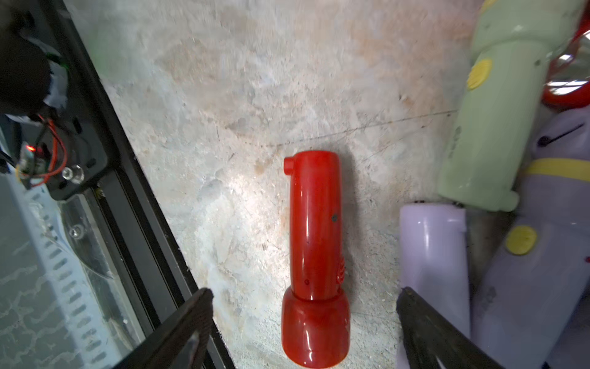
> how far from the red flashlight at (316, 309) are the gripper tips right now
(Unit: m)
0.037 meters
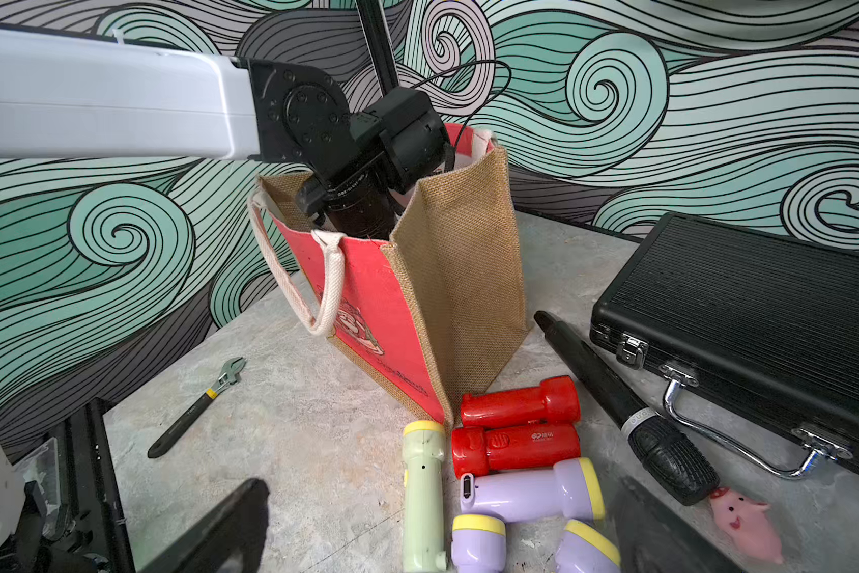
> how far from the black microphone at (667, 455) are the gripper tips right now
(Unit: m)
0.289 meters
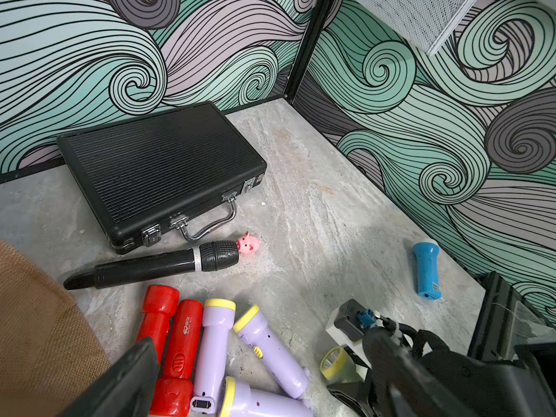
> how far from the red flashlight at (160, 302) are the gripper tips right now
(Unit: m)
0.274 meters
